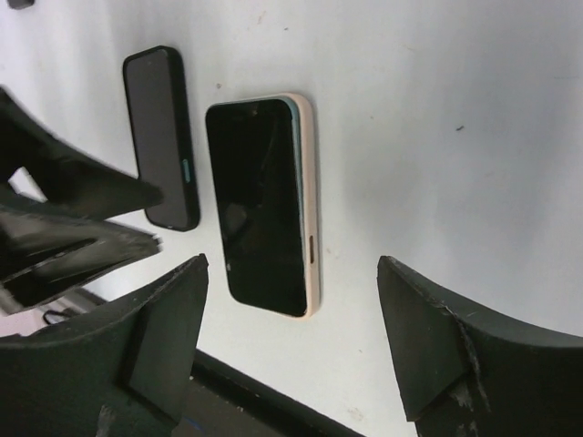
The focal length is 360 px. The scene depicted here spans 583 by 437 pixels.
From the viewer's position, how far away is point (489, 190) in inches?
6.58

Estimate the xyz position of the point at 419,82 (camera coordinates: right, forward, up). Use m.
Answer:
(0.061, 0.176, 0.069)

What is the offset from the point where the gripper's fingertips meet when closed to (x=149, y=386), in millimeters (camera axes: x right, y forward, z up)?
(-36, -59, -25)

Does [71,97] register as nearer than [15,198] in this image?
No

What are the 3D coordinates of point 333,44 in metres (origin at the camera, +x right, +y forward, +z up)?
(0.021, 0.198, 0.099)

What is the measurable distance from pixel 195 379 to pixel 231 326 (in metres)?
0.111

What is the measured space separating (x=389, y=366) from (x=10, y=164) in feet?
0.891

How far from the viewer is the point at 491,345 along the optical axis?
0.206ft

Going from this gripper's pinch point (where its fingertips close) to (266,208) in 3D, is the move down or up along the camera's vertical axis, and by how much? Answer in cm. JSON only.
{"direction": "up", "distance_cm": 2.5}

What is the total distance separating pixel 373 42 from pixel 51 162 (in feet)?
0.710

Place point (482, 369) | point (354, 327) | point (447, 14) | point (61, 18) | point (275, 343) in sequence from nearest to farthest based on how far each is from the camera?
point (482, 369), point (447, 14), point (354, 327), point (275, 343), point (61, 18)

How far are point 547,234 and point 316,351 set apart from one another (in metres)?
0.169

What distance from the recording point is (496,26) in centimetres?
15.1

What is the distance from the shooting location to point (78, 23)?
0.365m

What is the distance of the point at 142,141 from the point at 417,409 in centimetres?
30.5

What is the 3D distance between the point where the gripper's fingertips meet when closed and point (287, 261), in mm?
86

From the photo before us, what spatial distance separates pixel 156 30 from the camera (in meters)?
0.291

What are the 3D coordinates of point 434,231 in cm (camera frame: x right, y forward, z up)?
(7.4, 18.8, -0.6)

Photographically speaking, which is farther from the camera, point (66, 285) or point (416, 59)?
point (66, 285)

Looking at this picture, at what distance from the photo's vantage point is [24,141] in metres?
0.226

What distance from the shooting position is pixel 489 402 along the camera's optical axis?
0.065m

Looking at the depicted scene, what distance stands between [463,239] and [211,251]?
208mm

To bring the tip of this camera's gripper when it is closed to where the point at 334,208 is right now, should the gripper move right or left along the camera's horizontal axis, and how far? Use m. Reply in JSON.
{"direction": "right", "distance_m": 0.026}

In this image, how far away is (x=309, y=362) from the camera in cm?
27.0

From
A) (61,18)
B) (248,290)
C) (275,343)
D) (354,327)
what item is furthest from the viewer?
(61,18)

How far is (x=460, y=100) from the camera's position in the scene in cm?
16.6
